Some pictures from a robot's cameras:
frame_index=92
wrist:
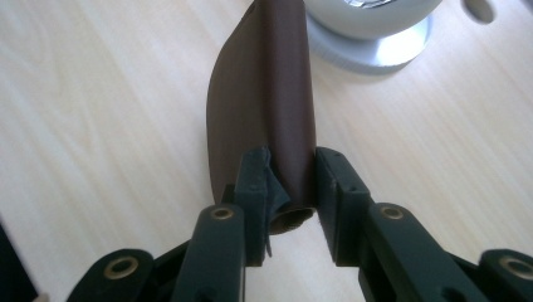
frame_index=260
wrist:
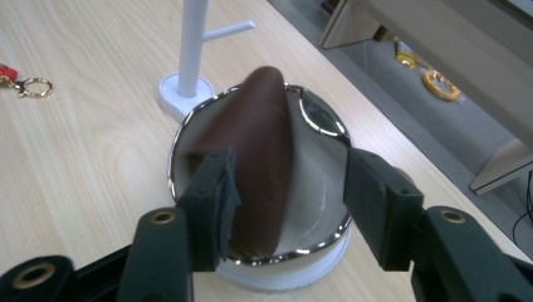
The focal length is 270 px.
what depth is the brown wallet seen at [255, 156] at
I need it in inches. 5.3 inches
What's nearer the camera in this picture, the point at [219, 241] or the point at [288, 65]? the point at [219, 241]
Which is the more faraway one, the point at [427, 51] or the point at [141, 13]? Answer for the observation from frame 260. the point at [427, 51]
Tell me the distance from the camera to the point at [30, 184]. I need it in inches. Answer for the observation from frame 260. 8.1 inches
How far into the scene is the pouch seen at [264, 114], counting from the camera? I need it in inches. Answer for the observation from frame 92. 4.1 inches
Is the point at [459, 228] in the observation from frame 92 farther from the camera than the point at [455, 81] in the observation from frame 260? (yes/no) no
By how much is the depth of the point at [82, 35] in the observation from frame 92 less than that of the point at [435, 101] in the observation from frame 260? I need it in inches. 68.4 inches
